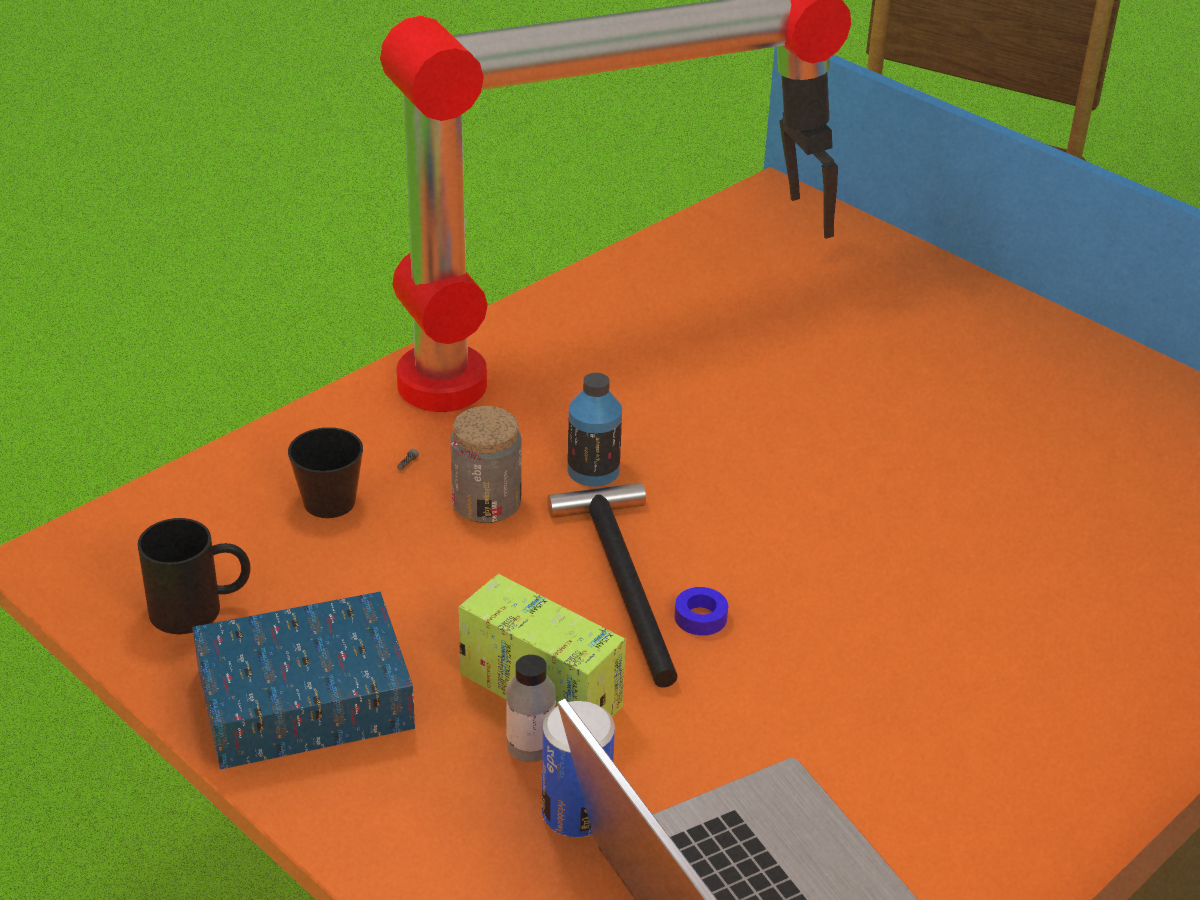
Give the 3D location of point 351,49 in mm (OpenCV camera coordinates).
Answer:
(-607, -978, 4556)

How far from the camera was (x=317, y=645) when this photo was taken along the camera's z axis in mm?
1871

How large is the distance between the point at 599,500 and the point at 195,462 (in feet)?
1.591

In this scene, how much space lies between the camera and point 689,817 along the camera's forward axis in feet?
5.801

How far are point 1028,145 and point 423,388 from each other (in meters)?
0.865

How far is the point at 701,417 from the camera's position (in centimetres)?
230.2

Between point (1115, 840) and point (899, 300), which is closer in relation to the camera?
point (1115, 840)

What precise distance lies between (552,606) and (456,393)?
1.577 feet

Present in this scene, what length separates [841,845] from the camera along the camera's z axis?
174.6 cm

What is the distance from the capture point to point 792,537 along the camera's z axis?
2.122m

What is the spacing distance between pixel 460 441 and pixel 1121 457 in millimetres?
810

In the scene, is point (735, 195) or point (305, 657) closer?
point (305, 657)

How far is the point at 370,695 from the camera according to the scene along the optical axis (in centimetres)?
182.0

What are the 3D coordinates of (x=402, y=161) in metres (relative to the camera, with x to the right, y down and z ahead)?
(-0.435, -0.636, 4.112)

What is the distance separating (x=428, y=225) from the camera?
2.160m

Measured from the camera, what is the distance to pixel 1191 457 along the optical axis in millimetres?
2264

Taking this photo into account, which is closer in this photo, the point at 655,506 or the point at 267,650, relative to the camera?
the point at 267,650
